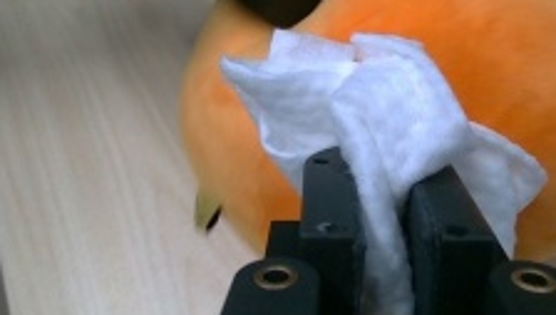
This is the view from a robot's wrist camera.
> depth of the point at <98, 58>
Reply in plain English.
The point at <98, 58> has a depth from the camera of 29.0 cm.
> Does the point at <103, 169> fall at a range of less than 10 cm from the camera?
No.
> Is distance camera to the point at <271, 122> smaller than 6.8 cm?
No.
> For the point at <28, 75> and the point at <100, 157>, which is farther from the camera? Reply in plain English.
Of the point at <28, 75> and the point at <100, 157>, the one farther from the camera is the point at <28, 75>.
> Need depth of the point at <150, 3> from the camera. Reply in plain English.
Along the camera's viewing axis, the point at <150, 3> is 31.0 cm out.
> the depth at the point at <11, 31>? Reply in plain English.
From the viewpoint of this photo, the point at <11, 31> is 32.0 cm away.
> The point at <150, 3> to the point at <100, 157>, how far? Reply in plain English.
The actual distance between the point at <150, 3> and the point at <100, 157> is close to 10.7 cm.
